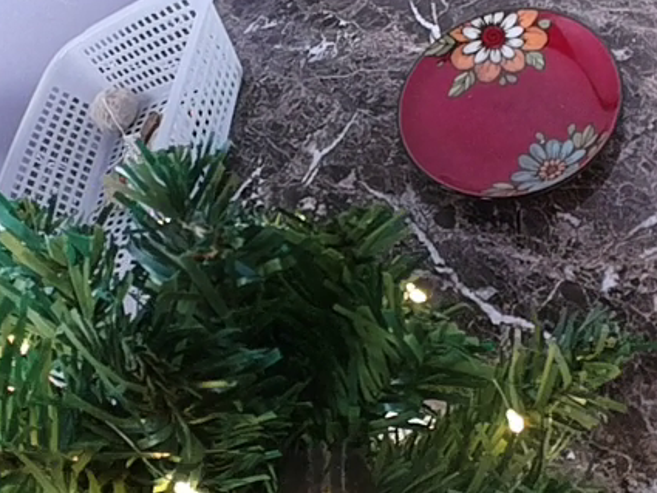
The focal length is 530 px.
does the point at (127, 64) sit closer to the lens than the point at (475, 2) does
No.
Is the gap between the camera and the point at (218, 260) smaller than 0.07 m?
No.
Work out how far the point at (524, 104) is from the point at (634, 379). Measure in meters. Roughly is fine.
0.19 m.
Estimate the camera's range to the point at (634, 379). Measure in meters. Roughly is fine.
0.25 m.
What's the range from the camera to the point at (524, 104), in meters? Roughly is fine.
0.33 m.
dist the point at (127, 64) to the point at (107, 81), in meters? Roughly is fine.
0.05 m.
